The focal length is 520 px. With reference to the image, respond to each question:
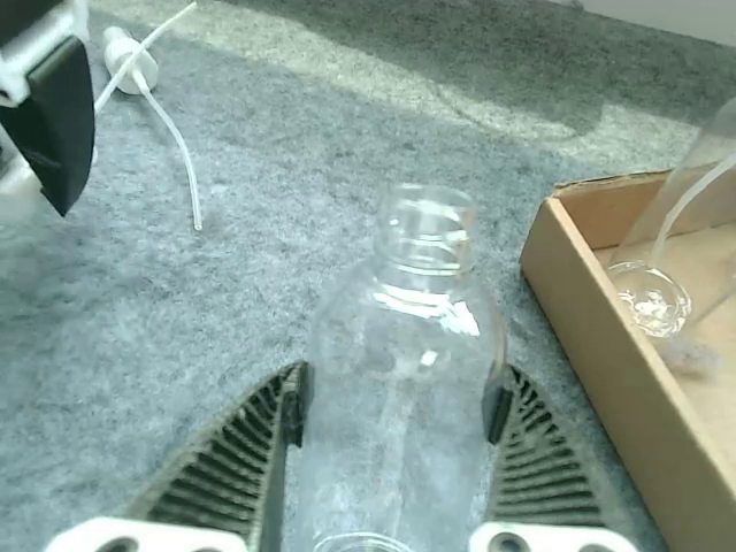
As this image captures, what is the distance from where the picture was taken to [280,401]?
0.12 m

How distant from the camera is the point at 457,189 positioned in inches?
9.86

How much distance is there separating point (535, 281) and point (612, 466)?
7.3 cm

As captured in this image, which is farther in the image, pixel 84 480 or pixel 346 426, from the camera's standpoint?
pixel 84 480

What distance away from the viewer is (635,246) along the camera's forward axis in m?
0.23

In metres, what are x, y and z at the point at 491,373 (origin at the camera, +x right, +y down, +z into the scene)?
(0.026, 0.023, 0.124)

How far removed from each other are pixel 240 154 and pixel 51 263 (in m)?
0.09

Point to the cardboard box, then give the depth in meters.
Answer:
[592,346], 0.179 meters

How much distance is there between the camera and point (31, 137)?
0.500 feet

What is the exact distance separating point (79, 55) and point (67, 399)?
0.360 ft

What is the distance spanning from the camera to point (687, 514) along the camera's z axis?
14.9cm

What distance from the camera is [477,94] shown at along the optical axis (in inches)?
11.56

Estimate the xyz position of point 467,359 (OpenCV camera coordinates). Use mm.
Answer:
(20, 19, 122)

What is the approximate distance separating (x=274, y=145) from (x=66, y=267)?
107 mm

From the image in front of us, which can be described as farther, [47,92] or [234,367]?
[234,367]

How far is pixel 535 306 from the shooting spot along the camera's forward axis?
21.3 centimetres

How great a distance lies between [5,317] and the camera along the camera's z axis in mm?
191

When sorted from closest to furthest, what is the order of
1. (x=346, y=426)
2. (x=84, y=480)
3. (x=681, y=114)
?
(x=346, y=426) < (x=84, y=480) < (x=681, y=114)
